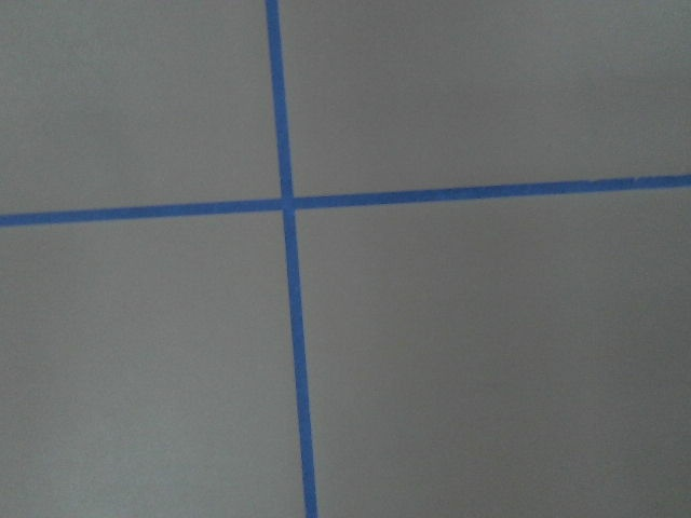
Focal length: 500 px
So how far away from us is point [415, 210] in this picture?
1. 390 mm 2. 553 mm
1
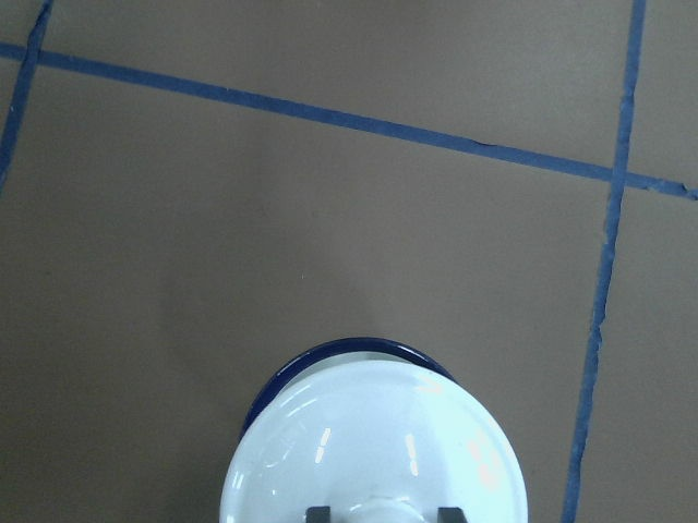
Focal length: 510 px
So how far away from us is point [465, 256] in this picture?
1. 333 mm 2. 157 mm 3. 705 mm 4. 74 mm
1
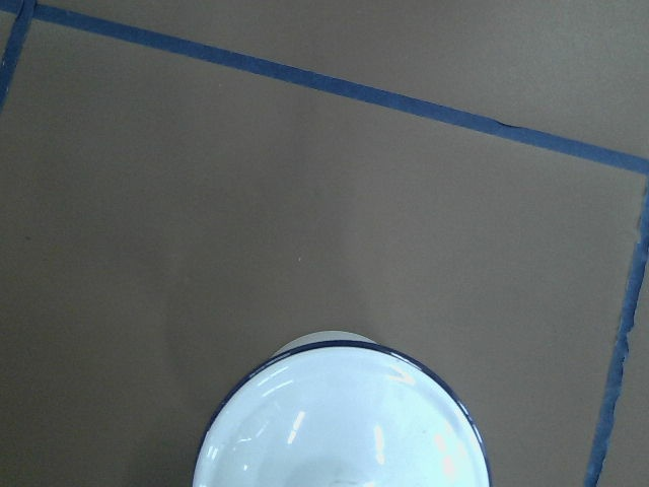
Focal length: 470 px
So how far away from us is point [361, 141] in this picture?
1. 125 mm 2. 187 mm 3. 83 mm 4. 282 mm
4
